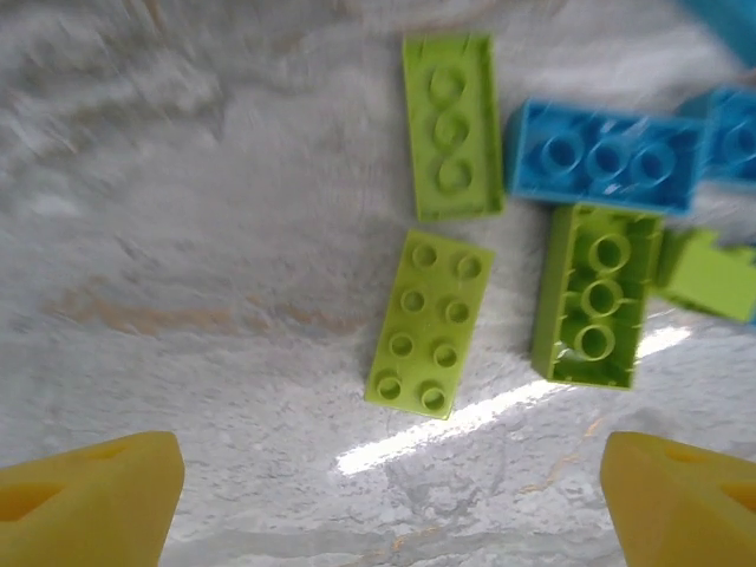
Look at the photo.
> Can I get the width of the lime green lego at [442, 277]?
3.1cm
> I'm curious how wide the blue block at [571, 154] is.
3.1cm
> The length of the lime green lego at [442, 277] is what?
6.3cm
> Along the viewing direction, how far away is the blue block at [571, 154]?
15.9cm
